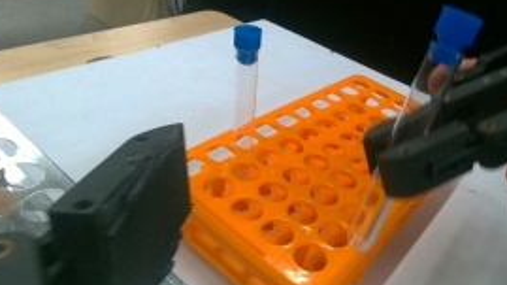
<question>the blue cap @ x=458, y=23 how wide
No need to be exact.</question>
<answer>15 millimeters</answer>
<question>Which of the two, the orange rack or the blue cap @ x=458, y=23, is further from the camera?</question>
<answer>The orange rack</answer>
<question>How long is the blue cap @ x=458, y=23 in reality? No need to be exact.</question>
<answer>22 millimeters</answer>
